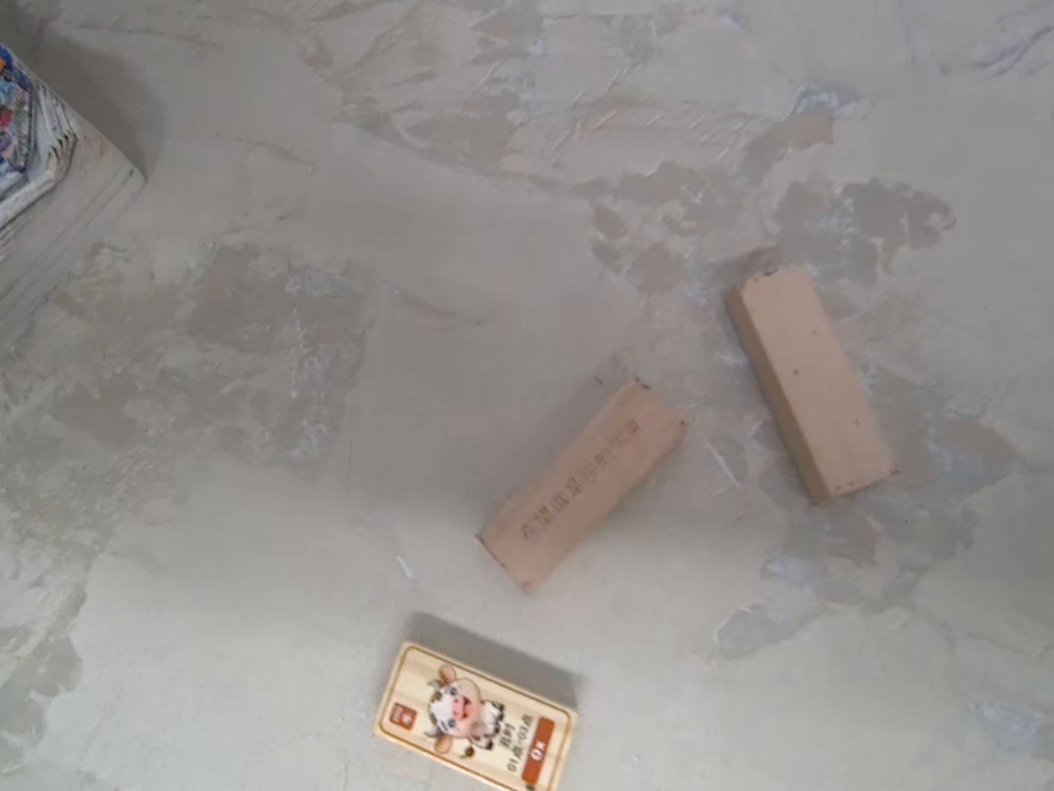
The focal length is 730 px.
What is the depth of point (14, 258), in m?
0.276
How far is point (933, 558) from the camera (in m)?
0.237
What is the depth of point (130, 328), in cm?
28.8
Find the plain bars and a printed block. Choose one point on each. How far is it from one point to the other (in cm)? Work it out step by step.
Plain bars: at (584, 481), depth ≈ 24.0 cm
Printed block: at (473, 725), depth ≈ 22.6 cm
Gap across the image ≈ 8.0 cm
Depth gap = 24.0 − 22.6 = 1.4 cm
Straight-line distance = √(gap across the image² + depth gap²) = √(8.0² + 1.4²) = 8.1 cm
